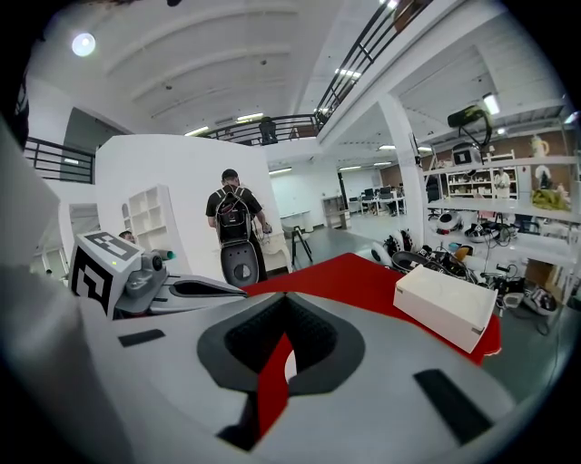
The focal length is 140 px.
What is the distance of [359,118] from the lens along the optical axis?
6.301ft

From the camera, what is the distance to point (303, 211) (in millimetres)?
4870

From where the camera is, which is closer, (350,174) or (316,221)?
(316,221)

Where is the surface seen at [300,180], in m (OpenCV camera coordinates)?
(0.396, -1.706, 4.815)

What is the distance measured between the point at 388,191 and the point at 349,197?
1.740 meters

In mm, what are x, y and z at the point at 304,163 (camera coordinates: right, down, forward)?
(572, -2378, 4784)

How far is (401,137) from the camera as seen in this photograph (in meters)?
1.320

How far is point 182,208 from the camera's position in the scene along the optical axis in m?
1.891

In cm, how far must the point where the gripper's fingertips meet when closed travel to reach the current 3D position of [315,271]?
57.0

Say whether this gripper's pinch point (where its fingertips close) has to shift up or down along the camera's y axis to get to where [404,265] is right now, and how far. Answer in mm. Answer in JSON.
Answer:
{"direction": "down", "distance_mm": 386}

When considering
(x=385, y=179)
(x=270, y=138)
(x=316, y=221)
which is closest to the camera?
(x=270, y=138)

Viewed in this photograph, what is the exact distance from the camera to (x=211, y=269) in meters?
2.050

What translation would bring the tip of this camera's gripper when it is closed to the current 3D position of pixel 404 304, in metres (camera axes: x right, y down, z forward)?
(0.305, 0.147, 0.157)

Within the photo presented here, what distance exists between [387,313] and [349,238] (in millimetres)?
3170

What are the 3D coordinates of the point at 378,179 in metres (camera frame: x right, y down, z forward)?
(4.381, -2.360, 5.868)

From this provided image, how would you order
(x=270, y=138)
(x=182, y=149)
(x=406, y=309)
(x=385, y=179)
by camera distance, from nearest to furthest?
(x=406, y=309), (x=182, y=149), (x=270, y=138), (x=385, y=179)

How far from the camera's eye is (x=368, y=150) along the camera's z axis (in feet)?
14.142

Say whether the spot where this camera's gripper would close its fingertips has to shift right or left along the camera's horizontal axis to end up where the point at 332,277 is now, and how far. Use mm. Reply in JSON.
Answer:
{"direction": "right", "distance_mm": 191}

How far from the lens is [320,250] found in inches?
115.85

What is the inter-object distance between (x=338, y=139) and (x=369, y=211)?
14.231 ft

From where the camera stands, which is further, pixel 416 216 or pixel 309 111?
pixel 309 111

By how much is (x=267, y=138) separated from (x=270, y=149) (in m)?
0.580

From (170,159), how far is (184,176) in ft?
1.412

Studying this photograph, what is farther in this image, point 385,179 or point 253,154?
point 385,179

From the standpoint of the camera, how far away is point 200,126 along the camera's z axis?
197.38 inches

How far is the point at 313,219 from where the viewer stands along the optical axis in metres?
4.979

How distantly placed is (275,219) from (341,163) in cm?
473.3
